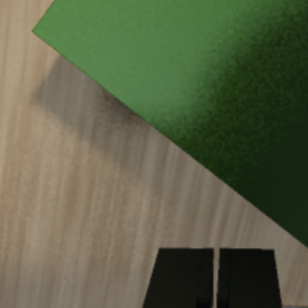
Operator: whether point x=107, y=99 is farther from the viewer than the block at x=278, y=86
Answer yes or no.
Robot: yes
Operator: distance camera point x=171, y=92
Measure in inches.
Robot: 4.3 in
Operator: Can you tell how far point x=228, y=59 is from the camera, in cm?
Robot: 10.4 cm
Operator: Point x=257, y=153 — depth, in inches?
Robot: 4.3 in
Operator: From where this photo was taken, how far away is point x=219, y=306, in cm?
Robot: 8.7 cm
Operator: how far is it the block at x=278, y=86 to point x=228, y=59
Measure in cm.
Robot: 1.2 cm
